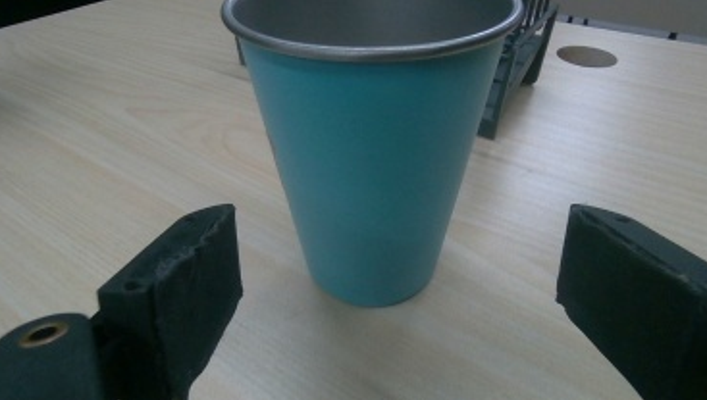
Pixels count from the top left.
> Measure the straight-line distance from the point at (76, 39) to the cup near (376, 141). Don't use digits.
forty-five centimetres
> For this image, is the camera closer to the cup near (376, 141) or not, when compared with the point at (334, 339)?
yes
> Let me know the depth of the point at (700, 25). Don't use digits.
one hundred twenty-nine centimetres
